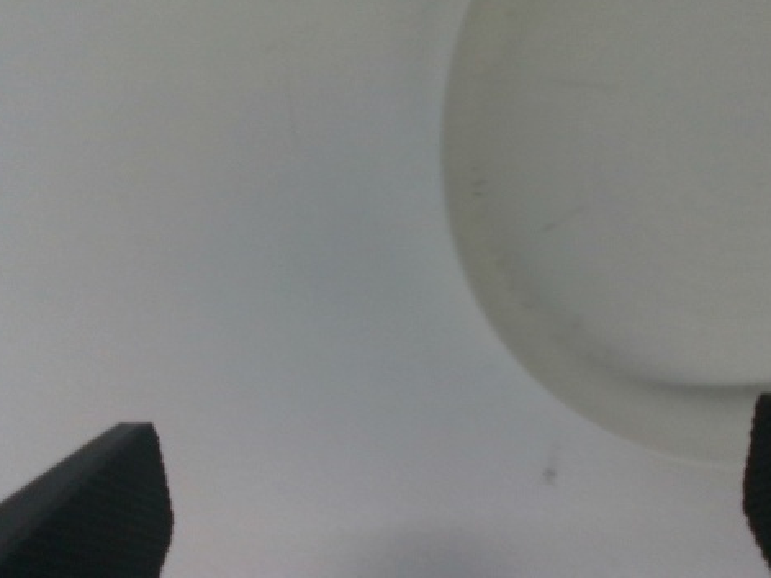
1. How much should the end effector move right or left, up or down, and forward or back to get to the white bowl near [703, 202]? Answer in a sentence.
Seen from the gripper's frame, the fingertips reach the white bowl near [703, 202] by moving 7.9 centimeters right, 1.2 centimeters up and 11.3 centimeters forward.
